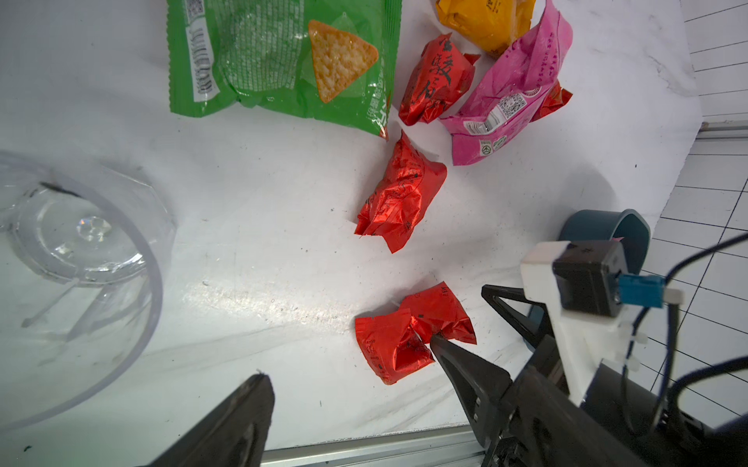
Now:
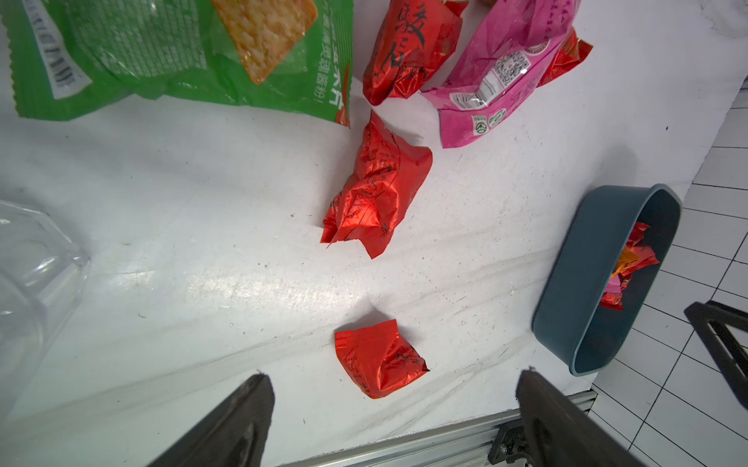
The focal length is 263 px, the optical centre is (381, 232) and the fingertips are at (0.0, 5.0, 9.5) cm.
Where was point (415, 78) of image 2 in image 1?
[436, 108]
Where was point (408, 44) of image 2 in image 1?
[438, 82]
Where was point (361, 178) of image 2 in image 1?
[392, 181]
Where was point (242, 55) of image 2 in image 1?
[318, 81]
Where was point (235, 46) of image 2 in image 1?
[314, 74]
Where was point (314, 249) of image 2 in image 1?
[346, 241]
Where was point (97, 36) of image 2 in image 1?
[230, 61]
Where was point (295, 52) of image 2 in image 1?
[358, 82]
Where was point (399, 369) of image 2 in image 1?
[411, 353]
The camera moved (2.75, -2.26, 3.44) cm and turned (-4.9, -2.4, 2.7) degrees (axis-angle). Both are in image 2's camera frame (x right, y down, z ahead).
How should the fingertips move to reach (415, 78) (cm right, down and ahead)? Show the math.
Match in image 1: (436, 108)
Lens distortion: small
Without the rotation = (436, 108) rotated by (4.9, 2.4, -2.7) degrees = (444, 75)
Shift in x = 444 - 415 = 29 px
Pixels from centre = 444 - 381 = 63 px
Depth = (focal length * move right - pixels from centre * move ahead) / shift = (263 * 2.75 - 63 * 3.44) / 29 = (723.25 - 216.72) / 29 = 506.53 / 29 = 17.5 cm
Right of the camera ~ 2.2 cm
Down from the camera ~ -9.7 cm
From the fingertips = (right, down, depth) - fingertips = (2.2, -9.7, 17.5) - (0.0, 5.0, 9.5) = (2.2, -14.7, 8.0) cm
If I closed now, would that point be between the fingertips? no
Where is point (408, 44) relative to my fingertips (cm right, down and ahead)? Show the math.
Match in image 1: (438, 82)
Lens distortion: small
Without the rotation = (438, 82) rotated by (4.9, 2.4, -2.7) degrees = (445, 46)
Shift in x = 445 - 408 = 37 px
Pixels from centre = 445 - 381 = 64 px
Depth = (focal length * move right - pixels from centre * move ahead) / shift = (263 * 2.75 - 64 * 3.44) / 37 = (723.25 - 220.16) / 37 = 503.09 / 37 = 13.6 cm
Right of the camera ~ 1.4 cm
Down from the camera ~ -9.2 cm
From the fingertips = (right, down, depth) - fingertips = (1.4, -9.2, 13.6) - (0.0, 5.0, 9.5) = (1.4, -14.2, 4.1) cm
If I closed now, would that point be between the fingertips? no
